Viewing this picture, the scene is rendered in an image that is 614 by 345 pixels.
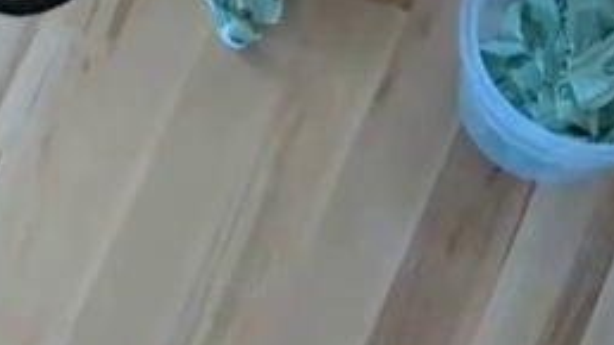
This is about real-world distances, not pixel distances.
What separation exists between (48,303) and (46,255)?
0.025 metres

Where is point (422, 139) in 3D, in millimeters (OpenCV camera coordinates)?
(55, -15, 391)

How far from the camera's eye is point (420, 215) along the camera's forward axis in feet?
1.248

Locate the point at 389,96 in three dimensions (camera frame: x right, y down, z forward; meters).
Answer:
(0.039, -0.036, 0.398)

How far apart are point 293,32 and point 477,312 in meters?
0.168

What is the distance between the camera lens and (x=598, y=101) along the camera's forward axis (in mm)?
323

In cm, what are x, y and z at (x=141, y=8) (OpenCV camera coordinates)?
(-8.9, -8.6, 41.6)

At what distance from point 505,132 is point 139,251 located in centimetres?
18.2

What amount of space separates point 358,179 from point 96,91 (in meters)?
0.144

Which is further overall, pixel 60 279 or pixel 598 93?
pixel 60 279

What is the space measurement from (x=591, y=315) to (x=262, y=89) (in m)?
0.191

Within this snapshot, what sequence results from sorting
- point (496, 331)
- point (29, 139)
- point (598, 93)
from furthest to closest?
point (29, 139)
point (496, 331)
point (598, 93)

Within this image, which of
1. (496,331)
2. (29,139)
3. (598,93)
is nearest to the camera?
(598,93)

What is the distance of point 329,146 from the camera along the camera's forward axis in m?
0.392

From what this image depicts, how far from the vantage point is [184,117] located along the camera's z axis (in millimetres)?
398

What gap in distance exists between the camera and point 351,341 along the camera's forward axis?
1.195 ft

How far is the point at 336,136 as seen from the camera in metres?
0.393

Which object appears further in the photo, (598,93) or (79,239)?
(79,239)

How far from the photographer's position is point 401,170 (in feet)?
1.270

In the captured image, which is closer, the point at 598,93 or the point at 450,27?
the point at 598,93

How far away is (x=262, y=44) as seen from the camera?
408 millimetres

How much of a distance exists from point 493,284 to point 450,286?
20 millimetres

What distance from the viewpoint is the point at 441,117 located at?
394 mm
